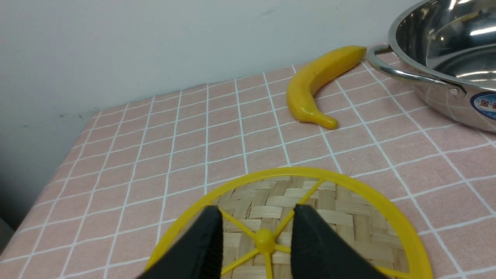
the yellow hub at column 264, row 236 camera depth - 256 mm
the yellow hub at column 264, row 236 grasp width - 14 mm
